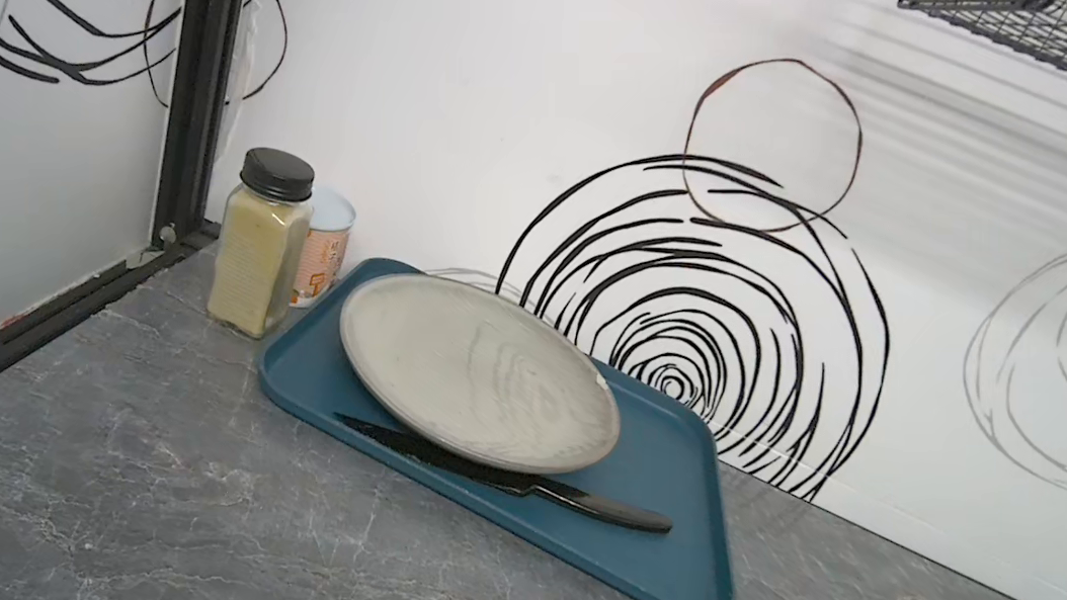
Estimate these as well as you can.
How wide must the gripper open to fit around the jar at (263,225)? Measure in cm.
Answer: About 4.9 cm
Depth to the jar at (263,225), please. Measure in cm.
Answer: About 40.4 cm
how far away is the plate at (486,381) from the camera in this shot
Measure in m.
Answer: About 0.474 m
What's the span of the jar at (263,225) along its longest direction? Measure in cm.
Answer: About 10.9 cm
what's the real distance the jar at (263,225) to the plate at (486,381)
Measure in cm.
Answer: About 18.1 cm
